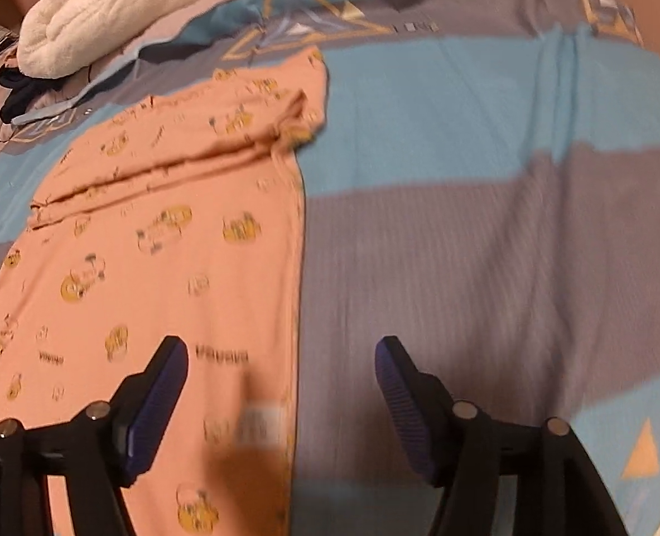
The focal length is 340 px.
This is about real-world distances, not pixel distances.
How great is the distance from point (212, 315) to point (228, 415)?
56 millimetres

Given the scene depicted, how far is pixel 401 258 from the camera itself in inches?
7.00

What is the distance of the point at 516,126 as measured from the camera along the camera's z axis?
0.21m

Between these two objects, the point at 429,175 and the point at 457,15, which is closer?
the point at 429,175

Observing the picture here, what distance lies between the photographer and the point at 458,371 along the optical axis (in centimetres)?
13.7

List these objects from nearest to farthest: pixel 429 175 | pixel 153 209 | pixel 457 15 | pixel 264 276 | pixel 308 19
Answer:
1. pixel 264 276
2. pixel 429 175
3. pixel 153 209
4. pixel 457 15
5. pixel 308 19

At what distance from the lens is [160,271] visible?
20.1 centimetres

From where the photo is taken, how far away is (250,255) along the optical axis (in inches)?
7.64

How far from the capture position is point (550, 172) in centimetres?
18.1

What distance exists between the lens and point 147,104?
1.206 feet

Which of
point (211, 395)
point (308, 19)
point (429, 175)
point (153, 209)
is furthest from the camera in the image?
point (308, 19)

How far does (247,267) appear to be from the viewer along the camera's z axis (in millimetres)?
190

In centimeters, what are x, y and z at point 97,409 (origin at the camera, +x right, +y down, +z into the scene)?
(-5.7, 3.7, 6.7)

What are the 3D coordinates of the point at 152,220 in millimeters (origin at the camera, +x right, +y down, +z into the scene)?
(-135, -36, 235)

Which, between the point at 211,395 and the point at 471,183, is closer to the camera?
the point at 211,395

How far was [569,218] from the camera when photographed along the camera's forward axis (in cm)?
16.1

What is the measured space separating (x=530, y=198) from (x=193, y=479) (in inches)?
9.19

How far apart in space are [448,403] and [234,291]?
0.13 metres

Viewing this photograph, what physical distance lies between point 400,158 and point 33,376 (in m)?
0.31

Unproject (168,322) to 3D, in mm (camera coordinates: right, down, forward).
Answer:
(-91, 32, 178)

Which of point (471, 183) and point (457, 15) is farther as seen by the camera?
point (457, 15)

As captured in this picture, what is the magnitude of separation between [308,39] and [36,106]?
2.297ft

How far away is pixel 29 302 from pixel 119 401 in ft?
0.82
